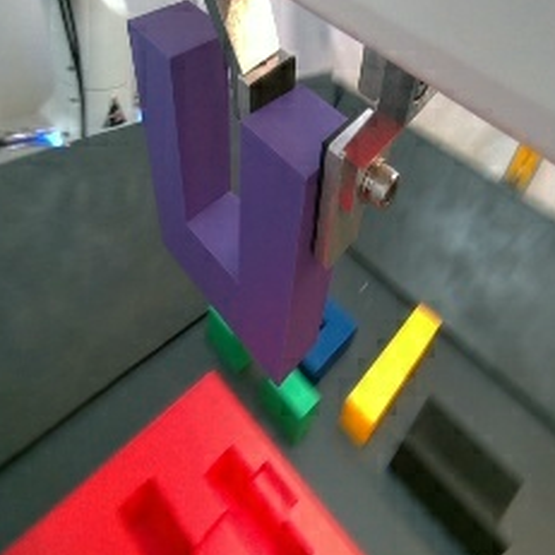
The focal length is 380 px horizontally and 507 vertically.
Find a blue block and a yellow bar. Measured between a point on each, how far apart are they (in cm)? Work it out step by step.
Blue block: at (337, 330), depth ≈ 51.8 cm
Yellow bar: at (371, 397), depth ≈ 45.1 cm
Difference across the image ≈ 6.2 cm
Depth difference = 51.8 - 45.1 = 6.7 cm
Distance = sqrt(difference across the image^2 + depth difference^2) = sqrt(6.2^2 + 6.7^2) = 9.1 cm
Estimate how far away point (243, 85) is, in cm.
12.6
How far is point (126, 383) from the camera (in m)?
0.443
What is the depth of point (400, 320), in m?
0.599
